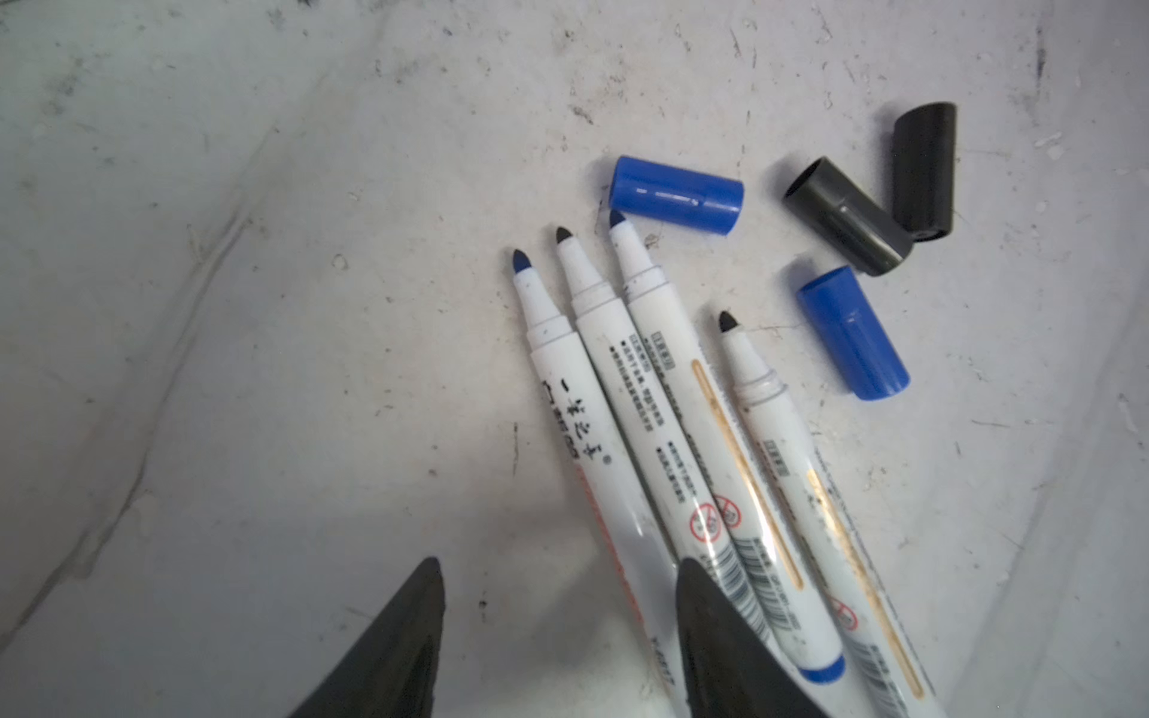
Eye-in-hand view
In a coordinate system for this image where y increases upward, would the white marker pen @ [799, 619] get a lower y value than the blue cap @ [676, 195]? Yes
Which of the blue cap @ [676, 195] or the white marker pen @ [799, 619] has the larger y coordinate if y increases downward in the image? The white marker pen
